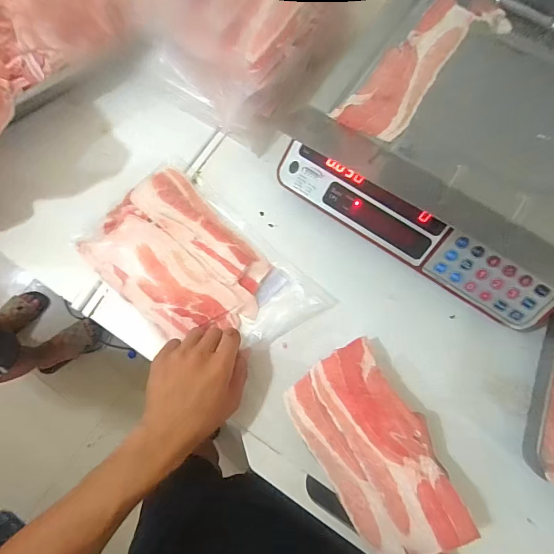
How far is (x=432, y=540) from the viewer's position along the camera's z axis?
0.357 metres

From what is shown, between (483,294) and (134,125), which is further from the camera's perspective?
(134,125)

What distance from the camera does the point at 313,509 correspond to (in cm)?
42.0

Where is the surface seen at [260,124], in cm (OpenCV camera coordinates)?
(-2.3, -20.7, 50.2)

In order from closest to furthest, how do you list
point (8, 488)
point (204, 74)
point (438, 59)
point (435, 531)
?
1. point (435, 531)
2. point (438, 59)
3. point (204, 74)
4. point (8, 488)

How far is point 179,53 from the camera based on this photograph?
19.20 inches

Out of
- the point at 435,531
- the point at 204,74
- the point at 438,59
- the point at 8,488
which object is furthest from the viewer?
the point at 8,488

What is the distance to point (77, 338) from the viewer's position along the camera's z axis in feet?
4.527

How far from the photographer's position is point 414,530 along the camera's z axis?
0.360 metres

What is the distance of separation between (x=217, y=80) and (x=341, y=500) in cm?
51.9

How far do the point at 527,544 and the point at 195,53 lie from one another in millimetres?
698

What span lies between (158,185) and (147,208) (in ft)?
0.128

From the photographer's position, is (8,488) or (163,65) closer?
(163,65)

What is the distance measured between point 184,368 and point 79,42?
473 millimetres

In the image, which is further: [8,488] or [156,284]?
[8,488]

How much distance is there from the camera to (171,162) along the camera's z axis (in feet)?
1.661

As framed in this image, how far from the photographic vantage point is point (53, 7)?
0.493 metres

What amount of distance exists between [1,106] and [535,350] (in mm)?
663

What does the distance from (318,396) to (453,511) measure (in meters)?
0.161

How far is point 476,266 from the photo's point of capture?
42.8 cm

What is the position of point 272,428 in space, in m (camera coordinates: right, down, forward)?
(-0.006, 0.184, 0.443)

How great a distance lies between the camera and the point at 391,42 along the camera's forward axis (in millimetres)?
434

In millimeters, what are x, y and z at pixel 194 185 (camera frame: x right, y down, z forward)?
(-113, -124, 495)
